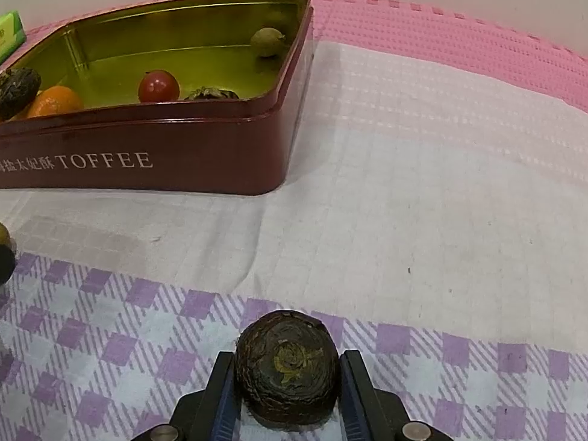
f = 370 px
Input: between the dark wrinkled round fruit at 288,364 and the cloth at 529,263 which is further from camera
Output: Probably the cloth.
